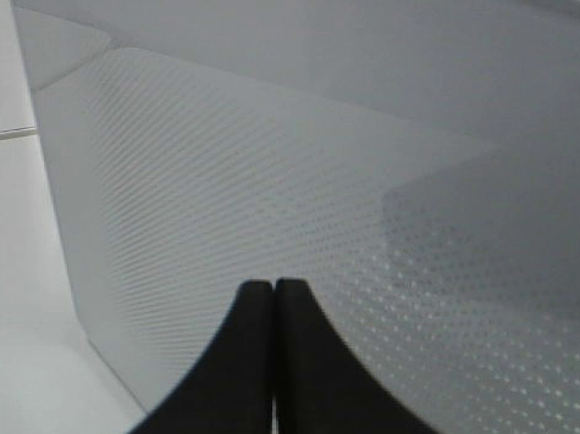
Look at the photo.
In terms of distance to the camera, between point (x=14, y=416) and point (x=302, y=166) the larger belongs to point (x=14, y=416).
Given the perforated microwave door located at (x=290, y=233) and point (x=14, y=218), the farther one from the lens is point (x=14, y=218).
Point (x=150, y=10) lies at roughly 14.5 cm from the camera.
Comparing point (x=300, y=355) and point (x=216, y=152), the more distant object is point (x=216, y=152).
